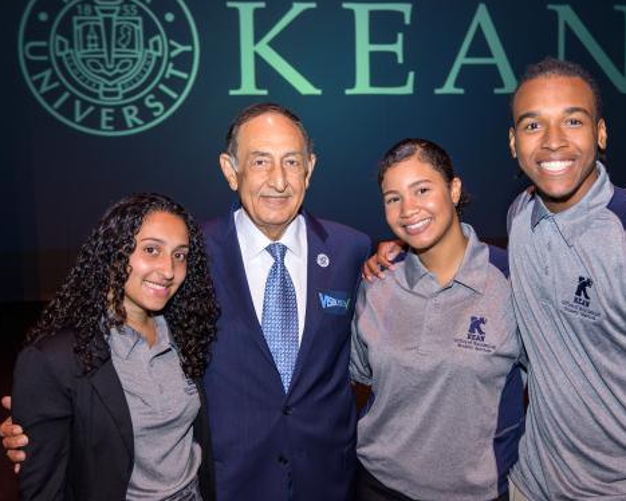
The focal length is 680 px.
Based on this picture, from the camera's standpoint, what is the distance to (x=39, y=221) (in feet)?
22.9

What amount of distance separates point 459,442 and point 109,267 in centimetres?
98

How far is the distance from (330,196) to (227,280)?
515 cm

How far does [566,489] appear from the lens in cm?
157

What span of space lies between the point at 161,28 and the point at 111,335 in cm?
556

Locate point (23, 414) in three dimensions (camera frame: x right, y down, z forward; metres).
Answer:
(-0.63, 0.36, 1.54)

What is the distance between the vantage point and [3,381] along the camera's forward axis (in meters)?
5.09

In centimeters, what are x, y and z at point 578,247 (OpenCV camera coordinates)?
(61, -1, 152)

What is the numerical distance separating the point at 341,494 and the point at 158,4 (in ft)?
19.1

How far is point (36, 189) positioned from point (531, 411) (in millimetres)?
6263

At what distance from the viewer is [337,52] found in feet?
22.1

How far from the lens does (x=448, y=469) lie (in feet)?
5.69

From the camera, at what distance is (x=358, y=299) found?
2.01 meters

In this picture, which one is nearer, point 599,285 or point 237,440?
point 599,285

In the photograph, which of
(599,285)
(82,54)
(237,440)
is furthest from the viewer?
(82,54)

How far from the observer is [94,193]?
22.7 ft

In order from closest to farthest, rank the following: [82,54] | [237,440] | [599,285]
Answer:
1. [599,285]
2. [237,440]
3. [82,54]

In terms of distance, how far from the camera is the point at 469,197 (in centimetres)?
205

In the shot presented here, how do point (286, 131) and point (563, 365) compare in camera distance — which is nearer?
point (563, 365)

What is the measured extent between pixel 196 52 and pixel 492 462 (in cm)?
577

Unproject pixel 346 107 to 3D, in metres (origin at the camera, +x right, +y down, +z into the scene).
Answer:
(0.34, -1.45, 6.84)

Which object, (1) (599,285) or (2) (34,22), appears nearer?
(1) (599,285)

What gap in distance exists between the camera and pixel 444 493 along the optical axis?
1747 millimetres
